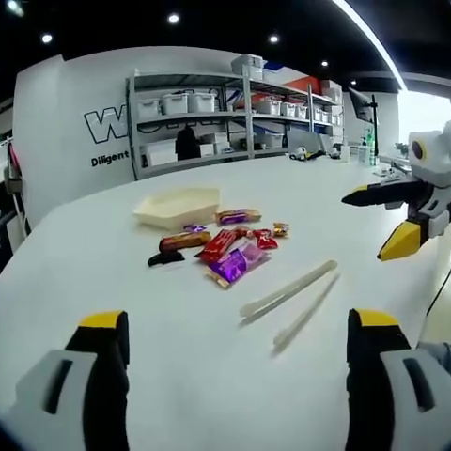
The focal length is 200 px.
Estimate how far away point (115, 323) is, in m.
0.079
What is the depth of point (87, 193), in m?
2.012
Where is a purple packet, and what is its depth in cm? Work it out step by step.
Pixel: (243, 258)
Edge pixels: (229, 253), (244, 274)
Apparent size = √((244 − 229)² + (274 − 253)²) = 26 px
True size ≈ 3.4 cm
Depth = focal length × true size ÷ apparent size = 200 × 3.4 ÷ 26 = 26.2 cm
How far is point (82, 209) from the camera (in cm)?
59.2
